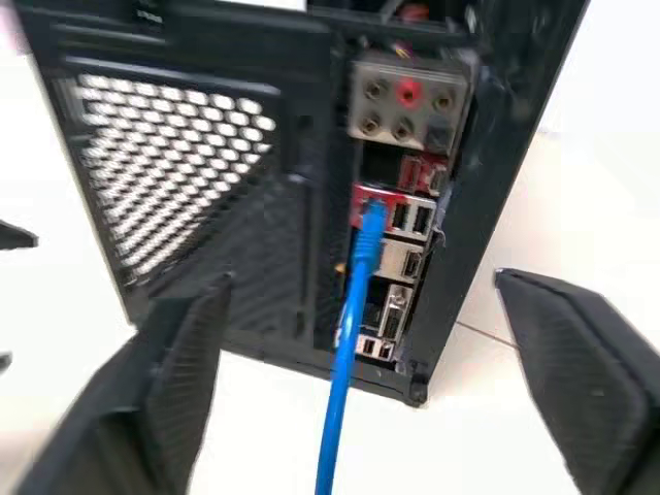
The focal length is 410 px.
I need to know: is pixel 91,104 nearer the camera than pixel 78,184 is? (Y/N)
Y.
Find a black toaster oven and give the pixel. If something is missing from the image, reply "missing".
missing
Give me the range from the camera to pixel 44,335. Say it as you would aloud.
Twenty-five centimetres.
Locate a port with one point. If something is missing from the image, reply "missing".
371,212
